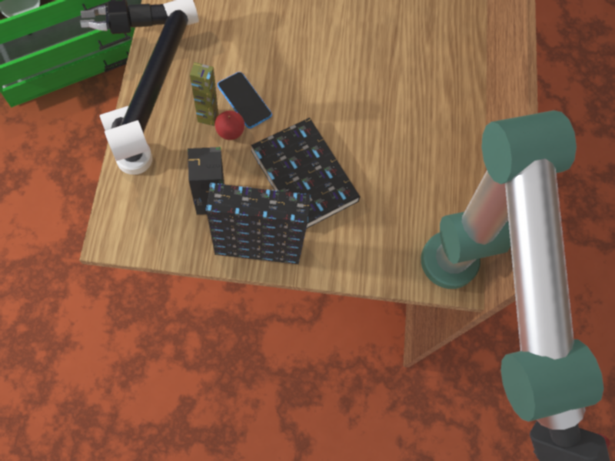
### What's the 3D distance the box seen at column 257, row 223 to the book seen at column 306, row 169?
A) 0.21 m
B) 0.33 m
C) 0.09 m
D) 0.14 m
B)

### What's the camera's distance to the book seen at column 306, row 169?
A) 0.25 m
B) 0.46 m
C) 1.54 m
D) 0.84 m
C)

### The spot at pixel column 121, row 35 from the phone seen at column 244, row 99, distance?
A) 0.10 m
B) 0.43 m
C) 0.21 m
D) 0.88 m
D)

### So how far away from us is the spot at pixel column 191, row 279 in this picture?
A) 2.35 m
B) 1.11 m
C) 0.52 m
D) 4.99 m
A)

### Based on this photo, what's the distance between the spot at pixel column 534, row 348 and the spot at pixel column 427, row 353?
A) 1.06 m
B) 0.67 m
A)

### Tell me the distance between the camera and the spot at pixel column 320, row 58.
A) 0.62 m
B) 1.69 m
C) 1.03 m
B)

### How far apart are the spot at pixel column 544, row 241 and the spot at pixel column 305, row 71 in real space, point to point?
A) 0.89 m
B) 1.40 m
A)

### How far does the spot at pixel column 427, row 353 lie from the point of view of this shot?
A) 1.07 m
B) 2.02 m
B)

